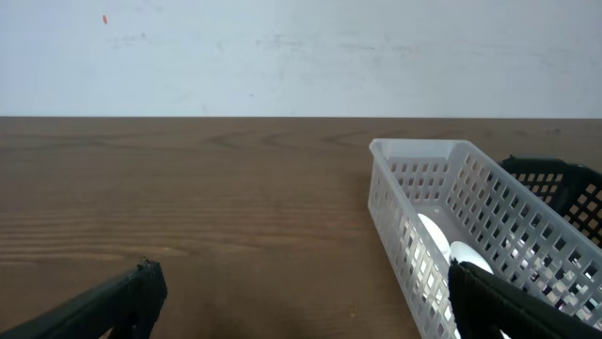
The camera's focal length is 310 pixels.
From this vantage point, how far off is the spot at (213,253)? [cm] No need to be exact. Just the number.
31
distance from camera to the spot at (443,164)? [cm] No need to be exact. Just the number.
37
How far away from the viewer does the spot at (360,242) sit? [cm] No need to be exact. Just the number.
34
Need the closer of the spot at (479,86) and the spot at (564,269) to the camera.
spot at (564,269)
